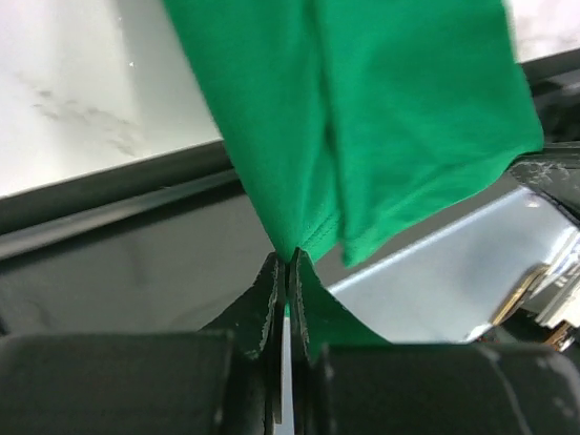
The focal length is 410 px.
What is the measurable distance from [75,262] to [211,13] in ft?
0.36

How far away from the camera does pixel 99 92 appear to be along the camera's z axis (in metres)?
0.13

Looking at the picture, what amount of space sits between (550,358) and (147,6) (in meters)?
0.14

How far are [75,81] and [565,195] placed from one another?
22.4cm

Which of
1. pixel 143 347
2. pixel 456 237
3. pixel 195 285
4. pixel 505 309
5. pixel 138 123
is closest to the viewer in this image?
pixel 143 347

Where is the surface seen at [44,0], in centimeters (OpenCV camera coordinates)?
(-6.6, -5.9, 10.9)

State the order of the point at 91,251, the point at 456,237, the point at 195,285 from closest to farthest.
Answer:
the point at 91,251 < the point at 195,285 < the point at 456,237

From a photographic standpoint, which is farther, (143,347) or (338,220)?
(338,220)

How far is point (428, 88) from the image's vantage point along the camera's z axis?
18.6 centimetres

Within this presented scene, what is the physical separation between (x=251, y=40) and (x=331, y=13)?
36 mm

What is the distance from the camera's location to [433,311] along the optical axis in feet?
1.72

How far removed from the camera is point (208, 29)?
0.14m

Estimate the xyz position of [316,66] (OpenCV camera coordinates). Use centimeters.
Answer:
(1.1, -6.1, 16.5)

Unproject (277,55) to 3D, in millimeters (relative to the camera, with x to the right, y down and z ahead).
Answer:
(-5, -61, 153)

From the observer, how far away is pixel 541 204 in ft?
1.70

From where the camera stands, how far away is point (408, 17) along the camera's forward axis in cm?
17.7

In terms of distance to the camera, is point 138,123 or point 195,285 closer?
point 138,123

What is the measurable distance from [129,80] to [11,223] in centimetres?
6.5

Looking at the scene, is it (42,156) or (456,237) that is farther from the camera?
(456,237)

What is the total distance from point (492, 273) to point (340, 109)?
50.9 centimetres

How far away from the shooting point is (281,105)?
0.523 feet

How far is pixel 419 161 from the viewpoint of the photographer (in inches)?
7.50

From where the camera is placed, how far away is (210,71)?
14.3cm
